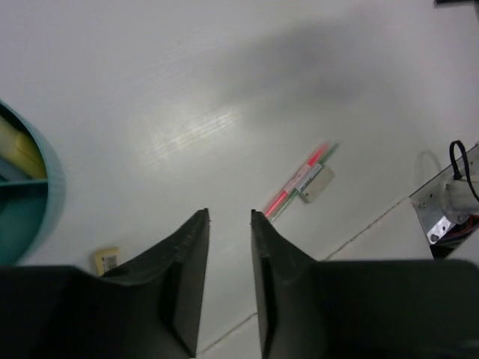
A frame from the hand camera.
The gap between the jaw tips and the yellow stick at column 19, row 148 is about 0.172 m.
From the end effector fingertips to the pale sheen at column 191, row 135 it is 0.200 m.
